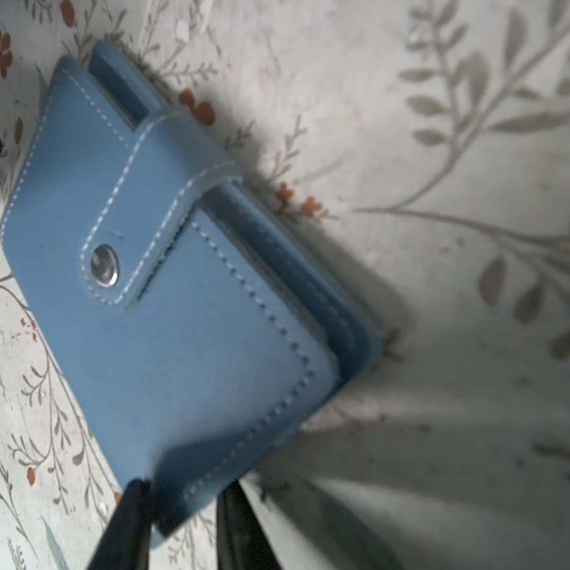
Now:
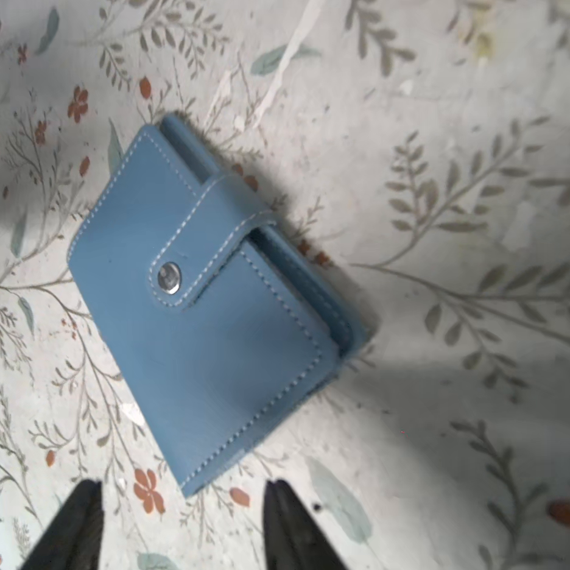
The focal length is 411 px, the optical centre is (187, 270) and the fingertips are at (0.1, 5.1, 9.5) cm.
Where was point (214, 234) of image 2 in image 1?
[154, 202]
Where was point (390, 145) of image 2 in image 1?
[402, 9]
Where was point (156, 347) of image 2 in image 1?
[101, 352]
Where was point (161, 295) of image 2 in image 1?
[98, 290]
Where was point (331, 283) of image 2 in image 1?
[325, 258]
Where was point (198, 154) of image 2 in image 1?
[135, 89]
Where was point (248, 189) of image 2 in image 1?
[198, 128]
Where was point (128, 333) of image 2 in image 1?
[70, 335]
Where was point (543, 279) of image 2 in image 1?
out of view
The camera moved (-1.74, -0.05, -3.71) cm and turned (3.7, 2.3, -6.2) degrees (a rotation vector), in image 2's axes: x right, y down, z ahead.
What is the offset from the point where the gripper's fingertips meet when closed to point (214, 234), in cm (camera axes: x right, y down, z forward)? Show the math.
In image 1: (154, 202)
Lens distortion: small
Corrected for the turn = (154, 202) rotated by (-3.7, -2.3, 6.2) degrees = (144, 225)
Disparity in x = 144 − 214 = -70 px
Pixels from centre = 144 − 187 = -43 px
Depth = (focal length × move right − pixels from centre × move ahead) / disparity = (411 × (-1.74) − (-43) × (-3.71)) / (-70) = (-715.14 − 159.53) / (-70) = -874.67 / (-70) = 12.5 cm
Right of the camera = (x − centre x) × depth / focal length = (214 − 187) × 12.5 / 411 = 0.8 cm
Down from the camera = (y − centre y) × depth / focal length = (234 − 270) × 12.5 / 411 = -1.1 cm
Offset = (right, down, depth) − fingertips = (0.8, -1.1, 12.5) − (0.1, 5.1, 9.5) = (0.7, -6.2, 3.0) cm
Between the fingers? no
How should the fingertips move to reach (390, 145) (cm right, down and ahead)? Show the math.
In image 1: (402, 9)
Lens distortion: small
Corrected for the turn = (402, 9) rotated by (-3.7, -2.3, 6.2) degrees = (398, 72)
Disparity in y = 72 − 145 = -73 px
Pixels from centre = 72 − 270 = -198 px
Depth = (focal length × move down − pixels from centre × move ahead) / disparity = (411 × (-0.05) − (-198) × (-3.71)) / (-73) = (-20.55 − 734.58) / (-73) = -755.13 / (-73) = 10.3 cm
Right of the camera ≈ 5.2 cm
Down from the camera ≈ -3.0 cm
Offset = (right, down, depth) − fingertips = (5.2, -3.0, 10.3) − (0.1, 5.1, 9.5) = (5.1, -8.1, 0.8) cm
Between the fingers? no
